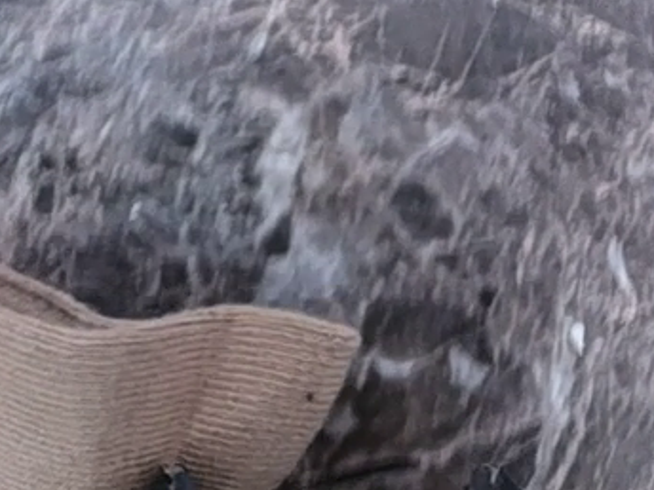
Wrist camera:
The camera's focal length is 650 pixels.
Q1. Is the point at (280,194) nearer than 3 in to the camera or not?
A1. Nope

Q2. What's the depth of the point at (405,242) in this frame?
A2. Looks like 97 mm.

